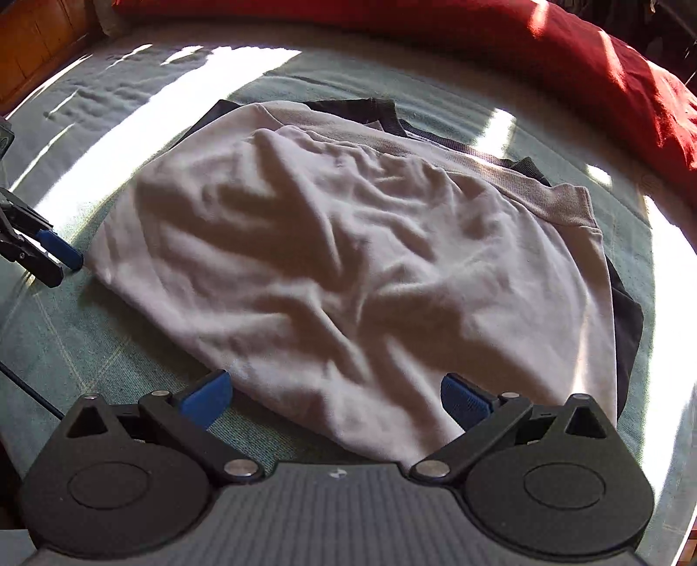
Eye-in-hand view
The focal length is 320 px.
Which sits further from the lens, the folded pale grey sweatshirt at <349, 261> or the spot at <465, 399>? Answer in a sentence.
Seen from the camera, of the spot at <465, 399> and the folded pale grey sweatshirt at <349, 261> the further one is the folded pale grey sweatshirt at <349, 261>.
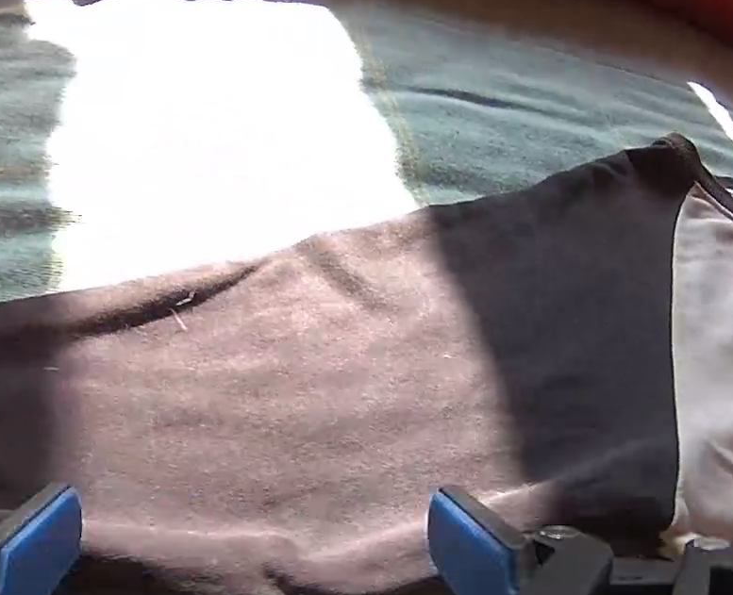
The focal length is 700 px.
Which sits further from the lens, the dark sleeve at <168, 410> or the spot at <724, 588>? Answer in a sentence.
Seen from the camera, of the spot at <724, 588> and the dark sleeve at <168, 410> the further one is the dark sleeve at <168, 410>.
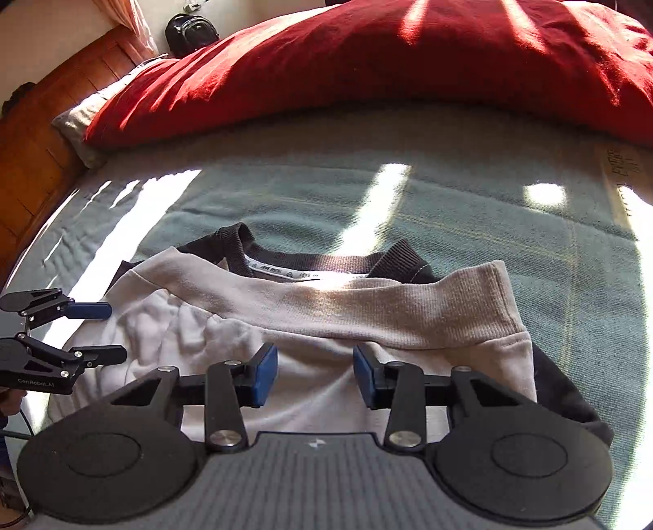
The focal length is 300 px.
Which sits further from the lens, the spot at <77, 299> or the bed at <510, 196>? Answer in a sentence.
Seen from the camera, of the bed at <510, 196> and the spot at <77, 299> the further one is the spot at <77, 299>.
